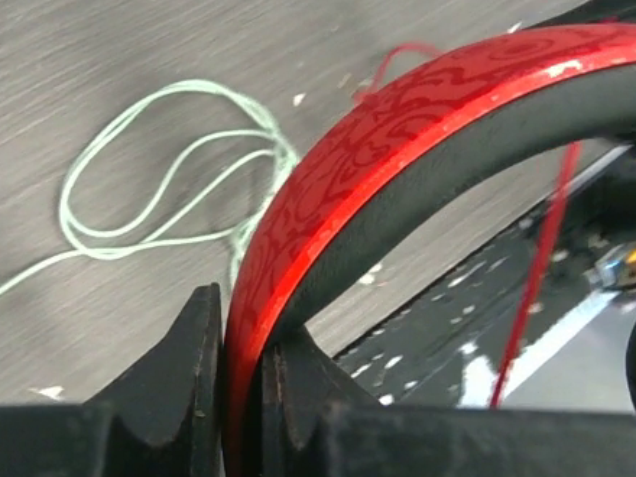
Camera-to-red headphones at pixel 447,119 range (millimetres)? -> 93 millimeters
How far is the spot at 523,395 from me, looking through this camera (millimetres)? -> 603 millimeters
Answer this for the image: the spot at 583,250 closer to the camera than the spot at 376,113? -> No
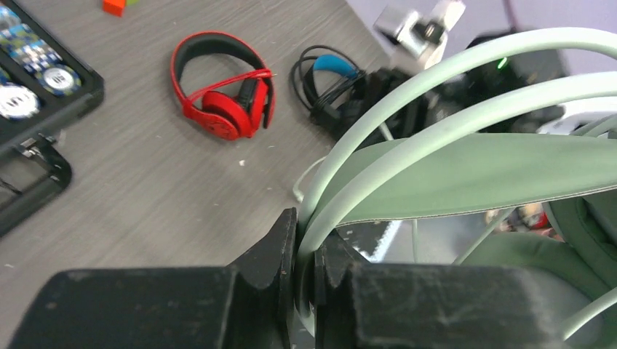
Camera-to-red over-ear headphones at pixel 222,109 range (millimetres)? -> 446 millimeters
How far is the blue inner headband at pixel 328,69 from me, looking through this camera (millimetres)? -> 670 millimeters
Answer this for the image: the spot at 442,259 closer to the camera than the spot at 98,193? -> No
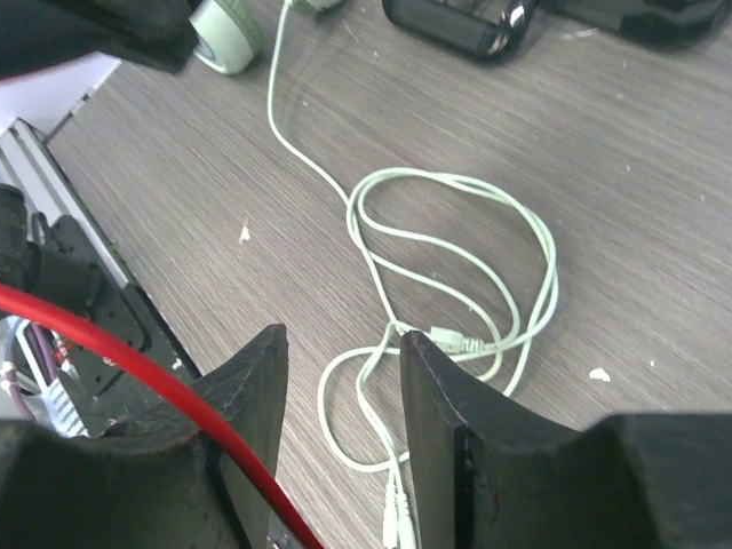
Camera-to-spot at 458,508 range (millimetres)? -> 69 millimeters
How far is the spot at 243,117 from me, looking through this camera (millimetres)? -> 457 millimeters
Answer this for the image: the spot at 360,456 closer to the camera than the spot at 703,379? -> No
